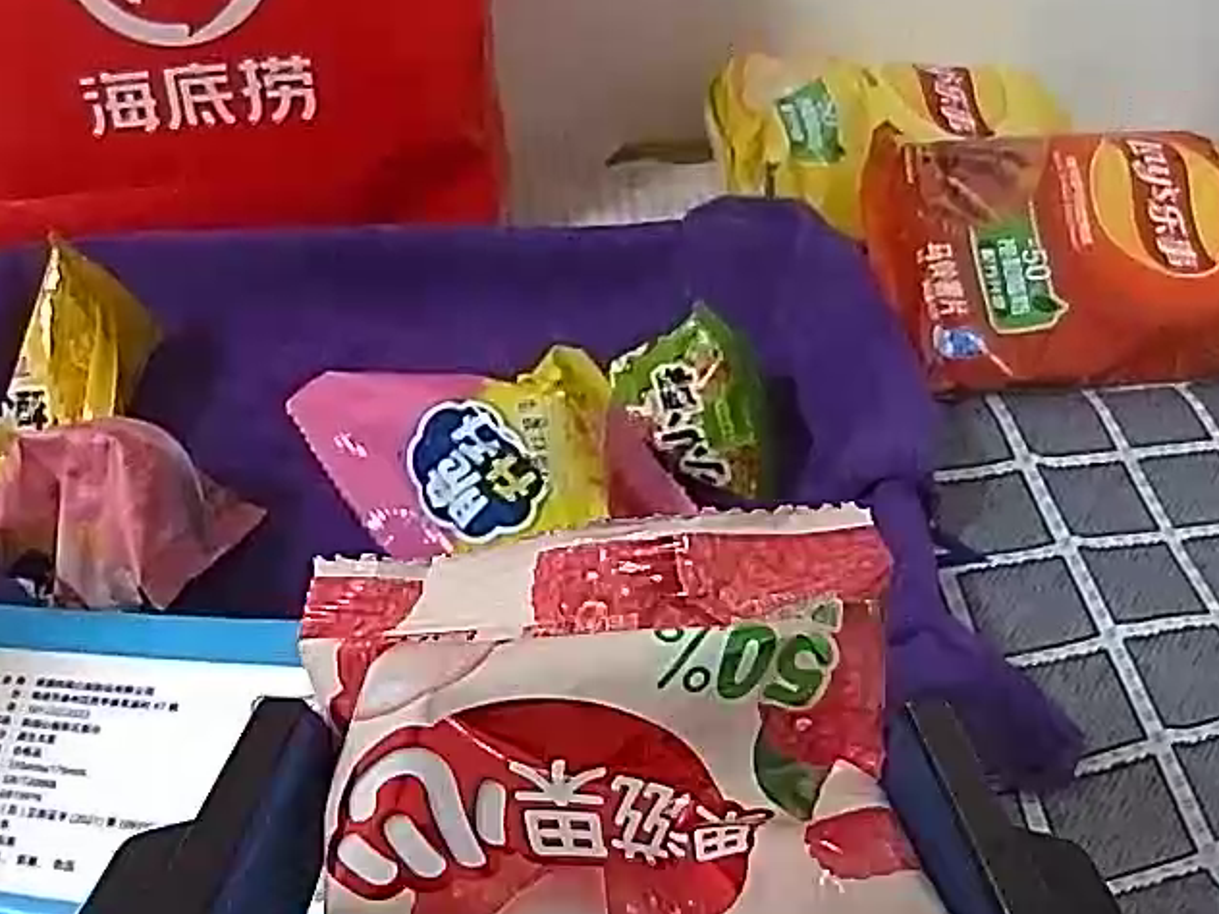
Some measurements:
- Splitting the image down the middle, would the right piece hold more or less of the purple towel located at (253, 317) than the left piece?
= less
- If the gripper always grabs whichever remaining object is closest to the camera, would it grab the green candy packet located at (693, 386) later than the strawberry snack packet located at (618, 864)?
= yes
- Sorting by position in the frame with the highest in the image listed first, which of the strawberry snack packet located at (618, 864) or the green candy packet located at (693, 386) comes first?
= the green candy packet
